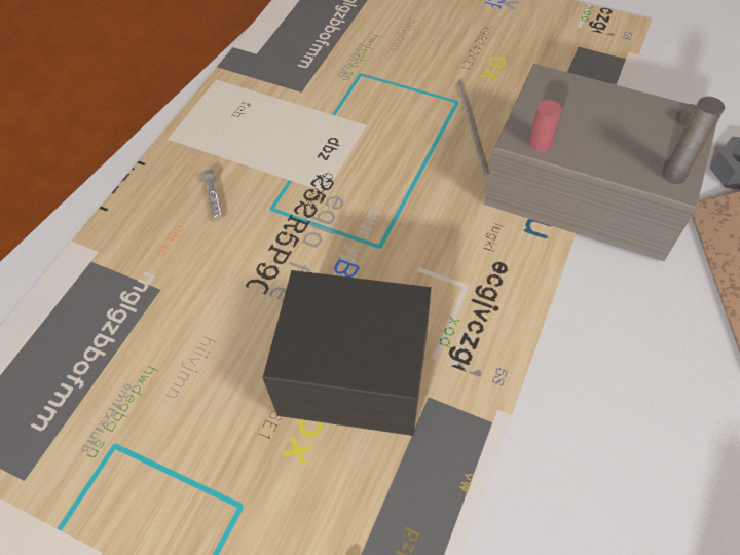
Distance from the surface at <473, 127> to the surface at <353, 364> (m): 0.182 m
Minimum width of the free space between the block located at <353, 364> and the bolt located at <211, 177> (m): 0.074 m
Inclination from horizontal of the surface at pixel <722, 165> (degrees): 90 degrees
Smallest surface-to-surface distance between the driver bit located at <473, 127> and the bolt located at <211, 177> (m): 0.142 m
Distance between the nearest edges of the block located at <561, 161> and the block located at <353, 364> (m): 0.084 m
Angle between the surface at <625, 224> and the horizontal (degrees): 90 degrees
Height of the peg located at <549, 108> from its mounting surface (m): 0.022 m
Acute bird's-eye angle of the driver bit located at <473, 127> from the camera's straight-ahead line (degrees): 4 degrees
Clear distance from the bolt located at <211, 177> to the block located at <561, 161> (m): 0.139 m
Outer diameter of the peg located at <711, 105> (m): 0.011 m
